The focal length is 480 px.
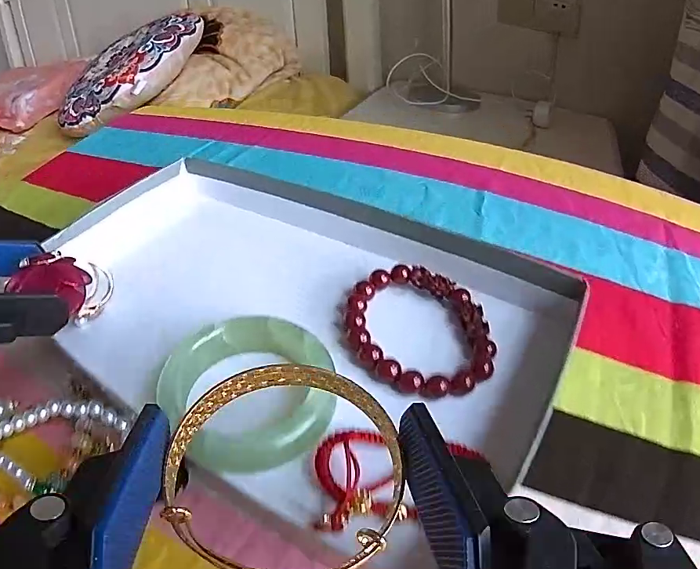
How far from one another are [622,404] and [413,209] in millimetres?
190

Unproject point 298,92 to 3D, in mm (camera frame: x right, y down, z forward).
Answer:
(-99, -402, 952)

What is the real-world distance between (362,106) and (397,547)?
859 millimetres

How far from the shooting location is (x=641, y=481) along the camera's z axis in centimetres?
17.2

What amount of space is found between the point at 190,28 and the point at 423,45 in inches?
19.70

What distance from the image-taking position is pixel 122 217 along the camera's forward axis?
1.012 feet

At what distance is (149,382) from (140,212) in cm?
15.3

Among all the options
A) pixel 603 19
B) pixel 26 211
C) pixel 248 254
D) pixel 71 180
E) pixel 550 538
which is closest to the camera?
pixel 550 538

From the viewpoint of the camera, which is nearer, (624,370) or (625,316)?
(624,370)

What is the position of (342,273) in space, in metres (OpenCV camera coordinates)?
(-0.004, -0.006, 0.275)

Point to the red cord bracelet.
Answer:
(350,471)

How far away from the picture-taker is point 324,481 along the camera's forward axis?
0.568 feet

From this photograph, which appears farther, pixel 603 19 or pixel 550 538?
pixel 603 19

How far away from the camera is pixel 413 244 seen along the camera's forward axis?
0.890 ft

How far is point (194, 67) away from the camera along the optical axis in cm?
88.7

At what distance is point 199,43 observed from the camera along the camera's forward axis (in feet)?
3.117

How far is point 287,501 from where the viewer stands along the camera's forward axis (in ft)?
0.562

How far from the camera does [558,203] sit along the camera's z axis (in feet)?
1.116
